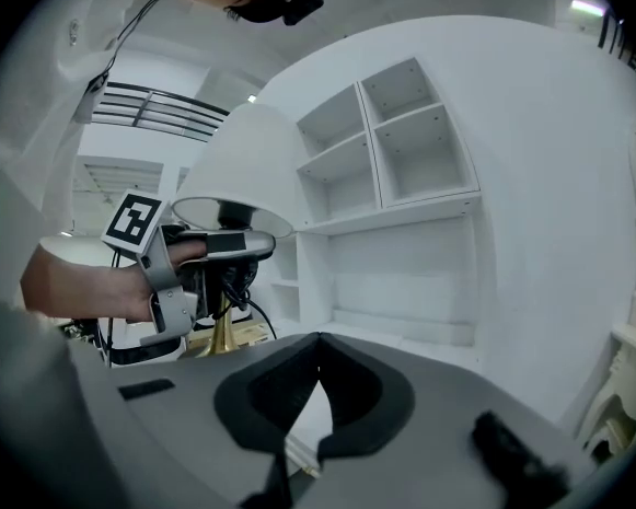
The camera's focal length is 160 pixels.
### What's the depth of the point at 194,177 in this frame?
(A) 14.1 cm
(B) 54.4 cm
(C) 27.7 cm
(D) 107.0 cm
(A)

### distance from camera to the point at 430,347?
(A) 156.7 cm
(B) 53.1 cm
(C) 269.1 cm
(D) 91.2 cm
(B)

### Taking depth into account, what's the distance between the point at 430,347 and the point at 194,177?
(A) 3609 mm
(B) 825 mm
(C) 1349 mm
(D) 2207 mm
(B)

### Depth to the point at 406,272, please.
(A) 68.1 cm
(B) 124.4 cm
(A)

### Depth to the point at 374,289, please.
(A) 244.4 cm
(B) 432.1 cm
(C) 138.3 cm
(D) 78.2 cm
(D)

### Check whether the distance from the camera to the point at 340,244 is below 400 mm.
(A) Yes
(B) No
(B)

